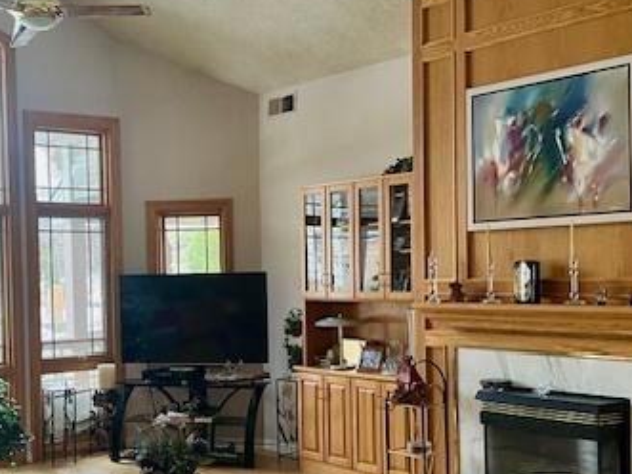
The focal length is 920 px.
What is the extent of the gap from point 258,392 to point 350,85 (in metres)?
2.72

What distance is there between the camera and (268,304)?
27.6ft

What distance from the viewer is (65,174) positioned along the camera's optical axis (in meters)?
8.15

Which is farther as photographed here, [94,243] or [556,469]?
[94,243]

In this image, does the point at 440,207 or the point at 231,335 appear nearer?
the point at 440,207

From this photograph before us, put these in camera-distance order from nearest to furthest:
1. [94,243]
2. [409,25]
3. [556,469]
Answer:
1. [556,469]
2. [409,25]
3. [94,243]

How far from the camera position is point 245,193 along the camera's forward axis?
8.71 meters

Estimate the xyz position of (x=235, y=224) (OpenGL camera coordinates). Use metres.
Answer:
(-0.77, 0.12, -8.68)

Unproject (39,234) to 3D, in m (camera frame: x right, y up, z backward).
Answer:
(-2.45, 0.03, -7.92)

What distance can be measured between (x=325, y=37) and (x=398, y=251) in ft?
6.06

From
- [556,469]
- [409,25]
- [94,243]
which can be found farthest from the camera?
[94,243]

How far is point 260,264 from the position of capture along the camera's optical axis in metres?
8.68

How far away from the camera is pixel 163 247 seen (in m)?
8.61

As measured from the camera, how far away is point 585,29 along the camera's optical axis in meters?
5.54

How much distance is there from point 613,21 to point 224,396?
15.2 ft

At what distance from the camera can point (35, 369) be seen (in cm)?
779

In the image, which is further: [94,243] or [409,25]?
[94,243]

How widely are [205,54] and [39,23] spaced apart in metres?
3.35

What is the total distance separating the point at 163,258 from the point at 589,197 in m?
4.36

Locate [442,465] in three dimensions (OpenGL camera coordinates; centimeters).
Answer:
(85, -154, -624)

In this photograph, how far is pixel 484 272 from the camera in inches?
238

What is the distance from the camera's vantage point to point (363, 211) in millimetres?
7131

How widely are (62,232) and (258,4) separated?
2676mm
